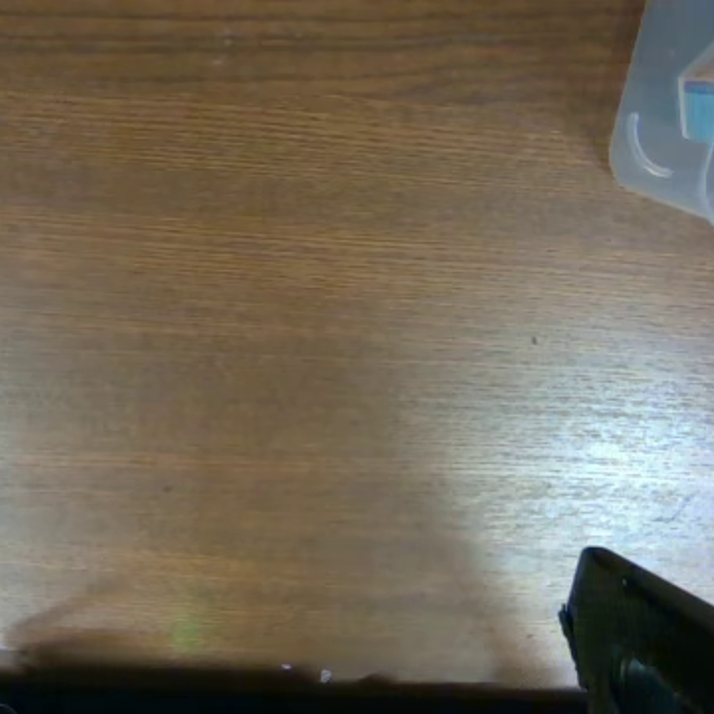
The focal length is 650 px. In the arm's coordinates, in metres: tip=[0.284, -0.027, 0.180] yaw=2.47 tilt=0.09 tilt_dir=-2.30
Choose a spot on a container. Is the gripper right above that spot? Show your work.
Container: pixel (643, 163)
Spot straight below the gripper: (260, 276)
Offset right in the image ≈ 0.145 m
Offset up in the image ≈ 0.050 m
Image right, in the arm's axes = (cos(yaw), sin(yaw)) = (cos(2.47), sin(2.47)) = (-0.783, 0.622)
Image up, in the arm's axes = (-sin(yaw), cos(yaw)) = (-0.622, -0.783)
Move = offset right · image right + offset up · image up = 0.145 · (-0.783, 0.622) + 0.050 · (-0.622, -0.783) = (-0.145, 0.051) m
Goal = tip + move = (0.284, -0.027) + (-0.145, 0.051) = (0.139, 0.024) m
Length of the move = √((-0.145)² + 0.051²) = 0.154 m
Lined up (within 0.02 m)? 0.154 ≥ 0.02, so no
